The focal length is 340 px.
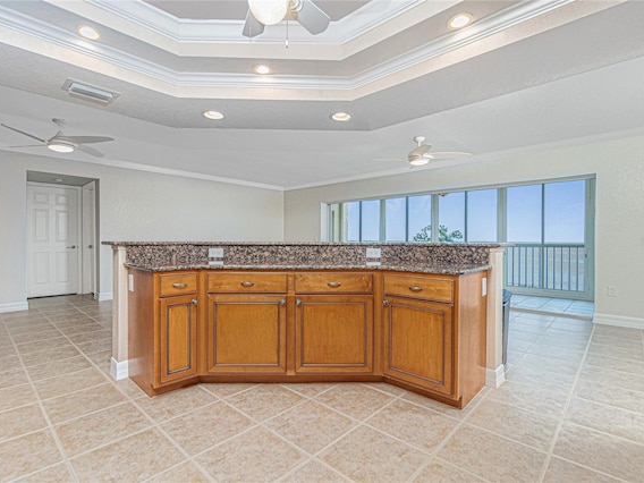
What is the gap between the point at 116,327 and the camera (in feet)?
8.71

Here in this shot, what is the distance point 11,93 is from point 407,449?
172 inches

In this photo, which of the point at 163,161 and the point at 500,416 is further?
the point at 163,161

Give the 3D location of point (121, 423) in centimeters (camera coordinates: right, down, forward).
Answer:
(-119, 108, 198)

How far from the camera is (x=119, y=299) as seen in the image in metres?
2.67

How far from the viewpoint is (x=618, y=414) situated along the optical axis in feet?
6.97

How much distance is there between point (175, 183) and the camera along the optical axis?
22.3 ft

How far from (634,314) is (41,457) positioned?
590 centimetres

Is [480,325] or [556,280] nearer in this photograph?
[480,325]

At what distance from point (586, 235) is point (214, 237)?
7.38m

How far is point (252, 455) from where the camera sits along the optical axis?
1701 millimetres

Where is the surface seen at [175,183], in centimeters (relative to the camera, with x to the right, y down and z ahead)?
(-299, -119, 679)

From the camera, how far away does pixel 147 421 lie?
2006 millimetres

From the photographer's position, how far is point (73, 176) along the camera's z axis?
5.53m

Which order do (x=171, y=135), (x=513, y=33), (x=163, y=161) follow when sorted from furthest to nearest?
(x=163, y=161) → (x=171, y=135) → (x=513, y=33)

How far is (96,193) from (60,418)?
4.87m

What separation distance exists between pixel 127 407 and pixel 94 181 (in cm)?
515

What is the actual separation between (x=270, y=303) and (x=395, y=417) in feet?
3.67

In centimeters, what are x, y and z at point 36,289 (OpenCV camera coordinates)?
(-505, 85, 588)

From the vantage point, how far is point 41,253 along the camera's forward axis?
5.89 m

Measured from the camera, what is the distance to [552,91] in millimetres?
3185

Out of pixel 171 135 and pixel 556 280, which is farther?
pixel 556 280

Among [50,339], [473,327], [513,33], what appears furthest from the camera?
[50,339]
